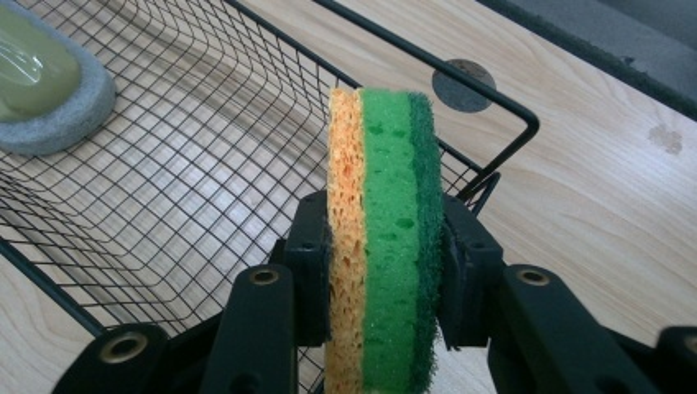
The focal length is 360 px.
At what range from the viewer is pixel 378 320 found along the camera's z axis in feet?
0.26

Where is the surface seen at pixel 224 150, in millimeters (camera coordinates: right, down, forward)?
(-81, -32, 235)

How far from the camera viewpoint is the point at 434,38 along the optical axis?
0.917ft

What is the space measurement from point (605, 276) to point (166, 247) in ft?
0.89

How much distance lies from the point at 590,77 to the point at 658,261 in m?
0.14

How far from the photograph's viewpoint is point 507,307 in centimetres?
6.8

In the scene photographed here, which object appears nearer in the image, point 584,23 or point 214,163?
point 214,163

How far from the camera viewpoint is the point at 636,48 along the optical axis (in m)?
1.03

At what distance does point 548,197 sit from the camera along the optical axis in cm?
23.9

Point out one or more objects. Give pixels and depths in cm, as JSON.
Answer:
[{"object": "grey-edged sponge", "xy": [45, 86], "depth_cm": 20.3}]

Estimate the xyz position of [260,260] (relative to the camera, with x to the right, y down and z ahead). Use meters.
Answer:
(-0.051, 0.037, 0.211)

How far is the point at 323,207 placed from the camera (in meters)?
0.10

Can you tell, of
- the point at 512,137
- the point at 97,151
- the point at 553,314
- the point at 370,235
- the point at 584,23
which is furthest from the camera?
the point at 584,23

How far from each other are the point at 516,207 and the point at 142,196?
240 mm

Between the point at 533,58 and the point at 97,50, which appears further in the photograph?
the point at 533,58

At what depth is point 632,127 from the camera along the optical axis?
263 millimetres

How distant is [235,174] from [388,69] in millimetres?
136

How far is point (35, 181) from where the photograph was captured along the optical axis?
0.704 ft
